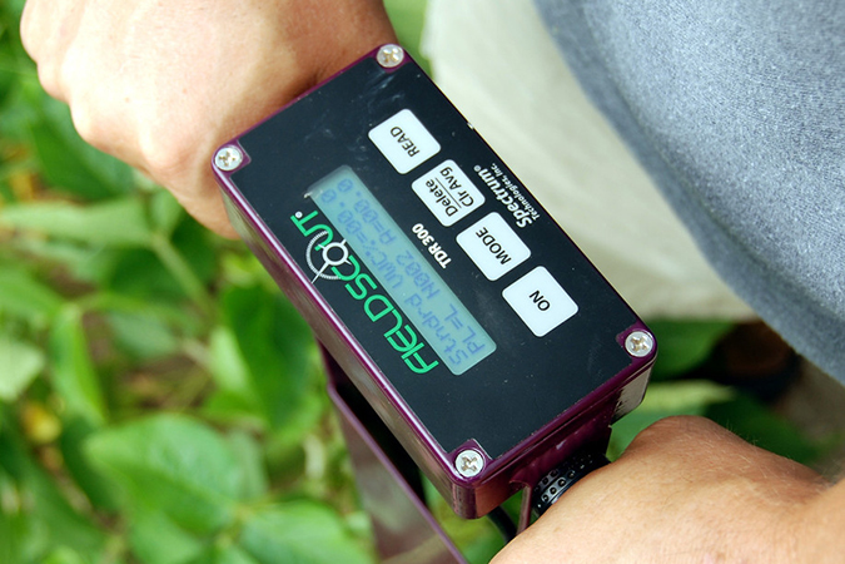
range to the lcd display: 13 inches
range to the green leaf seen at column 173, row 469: 19 inches
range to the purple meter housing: 13 inches
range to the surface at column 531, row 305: 13 inches
